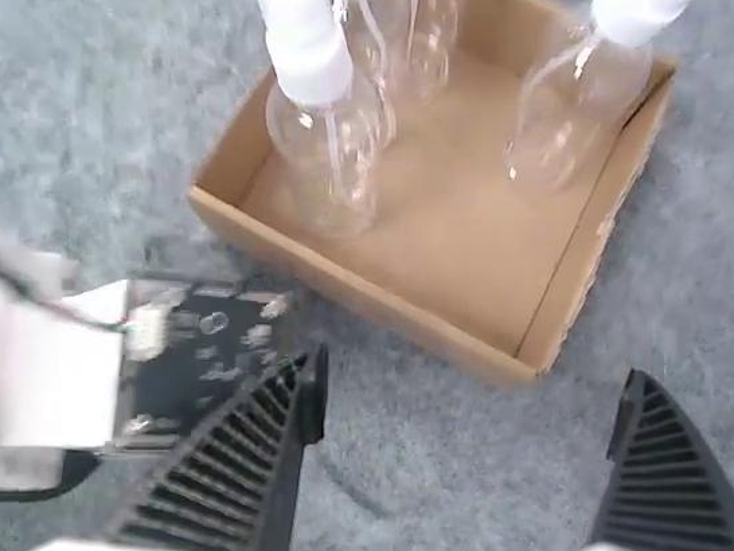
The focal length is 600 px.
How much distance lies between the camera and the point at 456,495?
0.861 ft

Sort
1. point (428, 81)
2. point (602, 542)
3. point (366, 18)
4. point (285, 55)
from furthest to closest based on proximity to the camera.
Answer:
point (428, 81), point (366, 18), point (285, 55), point (602, 542)

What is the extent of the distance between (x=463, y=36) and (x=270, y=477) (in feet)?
0.886

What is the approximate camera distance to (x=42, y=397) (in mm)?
154

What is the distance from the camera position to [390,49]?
10.30 inches

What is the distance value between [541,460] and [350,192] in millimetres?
143

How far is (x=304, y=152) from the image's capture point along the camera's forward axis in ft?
0.685

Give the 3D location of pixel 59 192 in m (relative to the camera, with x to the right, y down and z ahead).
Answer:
(-0.146, -0.040, 0.298)

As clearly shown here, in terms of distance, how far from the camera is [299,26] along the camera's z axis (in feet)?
0.511

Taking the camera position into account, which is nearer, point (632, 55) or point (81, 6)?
point (632, 55)

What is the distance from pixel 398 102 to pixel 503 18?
6.4 cm

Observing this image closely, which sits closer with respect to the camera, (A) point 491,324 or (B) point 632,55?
(B) point 632,55

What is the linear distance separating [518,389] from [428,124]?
0.138 metres

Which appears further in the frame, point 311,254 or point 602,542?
point 311,254

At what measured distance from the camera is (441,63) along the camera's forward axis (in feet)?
0.991

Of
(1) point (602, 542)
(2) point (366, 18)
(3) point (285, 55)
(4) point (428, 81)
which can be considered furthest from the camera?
(4) point (428, 81)

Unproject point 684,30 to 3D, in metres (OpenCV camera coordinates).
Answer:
(0.175, -0.135, 0.326)

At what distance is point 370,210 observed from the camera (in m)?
0.278

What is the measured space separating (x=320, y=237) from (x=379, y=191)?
3.7 centimetres

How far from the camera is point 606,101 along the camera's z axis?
8.60 inches

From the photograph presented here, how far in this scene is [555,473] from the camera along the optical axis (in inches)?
10.35

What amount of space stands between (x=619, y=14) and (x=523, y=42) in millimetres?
116

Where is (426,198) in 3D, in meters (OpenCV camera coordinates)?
(0.029, -0.038, 0.296)
